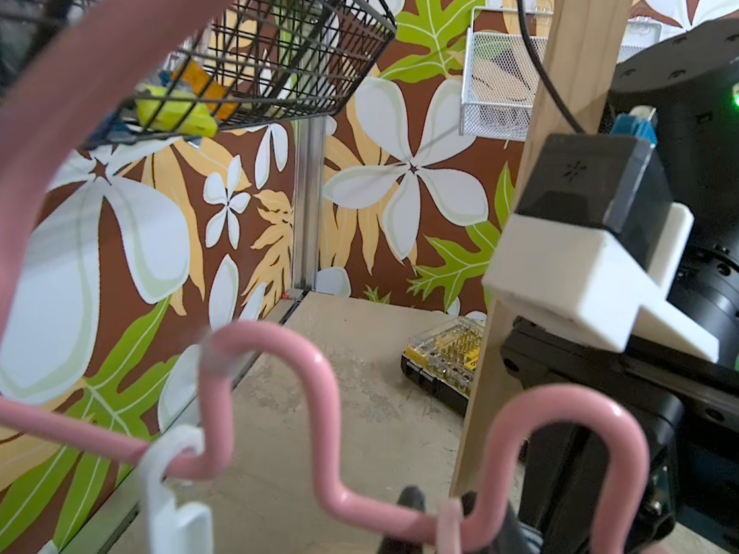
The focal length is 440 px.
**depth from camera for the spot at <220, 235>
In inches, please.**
19.7 inches.

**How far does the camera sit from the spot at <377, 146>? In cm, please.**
67.4 centimeters.

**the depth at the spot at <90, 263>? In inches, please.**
13.2 inches.

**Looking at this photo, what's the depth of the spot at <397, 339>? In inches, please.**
23.1 inches.

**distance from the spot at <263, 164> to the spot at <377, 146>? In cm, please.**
18.3 centimeters.

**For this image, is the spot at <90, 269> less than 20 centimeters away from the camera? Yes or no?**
No.

